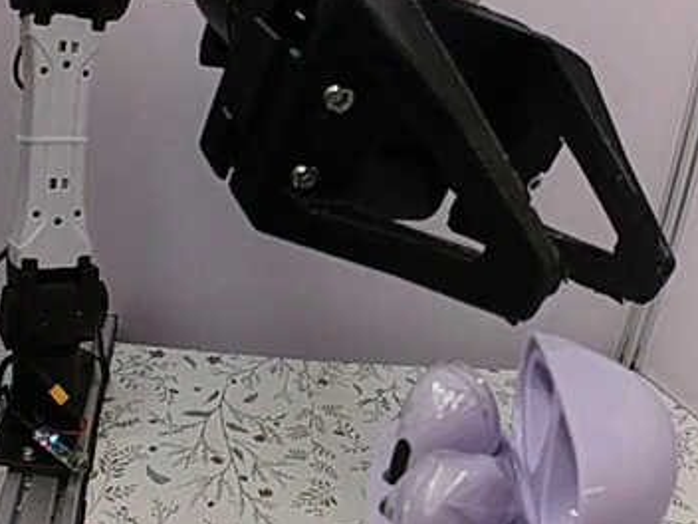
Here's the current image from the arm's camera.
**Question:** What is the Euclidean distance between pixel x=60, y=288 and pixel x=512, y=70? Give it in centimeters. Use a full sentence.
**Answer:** A straight line from pixel x=60, y=288 to pixel x=512, y=70 would be 42.7 centimeters long.

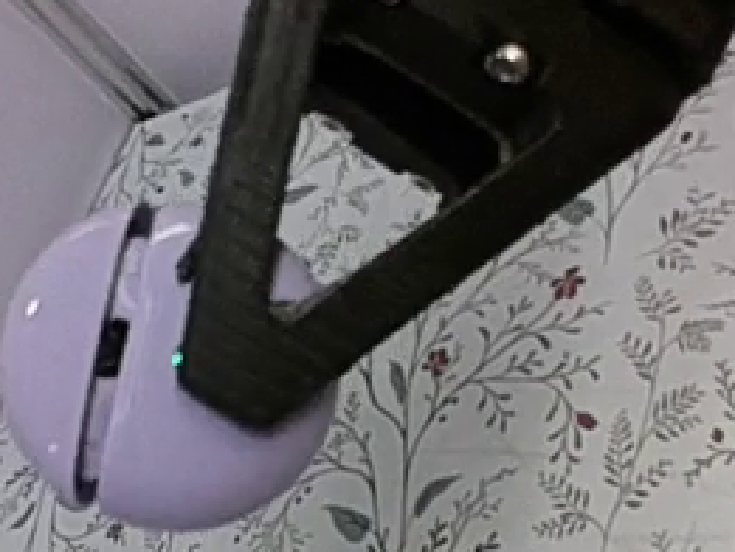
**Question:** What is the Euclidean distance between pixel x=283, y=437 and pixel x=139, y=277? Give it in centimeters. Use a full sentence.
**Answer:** A straight line from pixel x=283, y=437 to pixel x=139, y=277 would be 3.2 centimeters long.

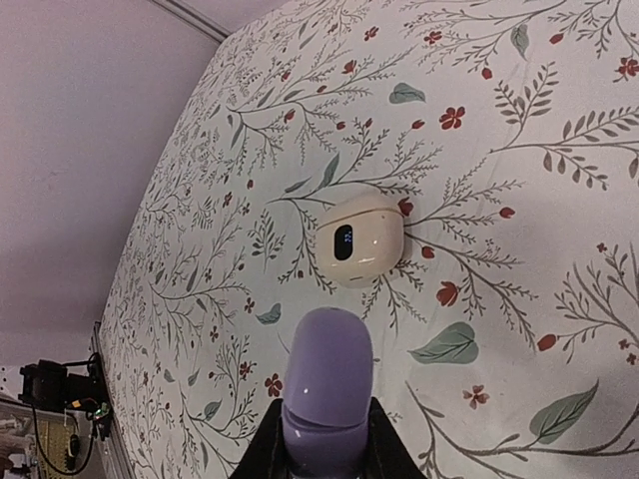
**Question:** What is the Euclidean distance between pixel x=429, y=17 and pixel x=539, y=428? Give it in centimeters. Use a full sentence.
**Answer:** A straight line from pixel x=429, y=17 to pixel x=539, y=428 would be 27.1 centimeters long.

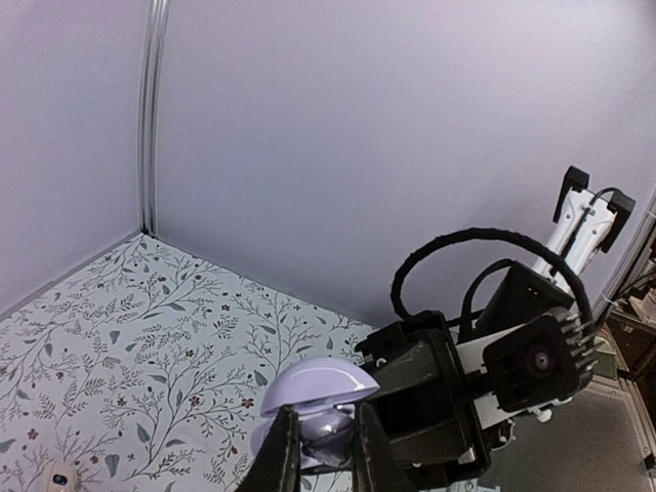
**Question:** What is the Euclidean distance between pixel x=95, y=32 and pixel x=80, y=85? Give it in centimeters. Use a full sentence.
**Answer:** A straight line from pixel x=95, y=32 to pixel x=80, y=85 would be 10.5 centimeters long.

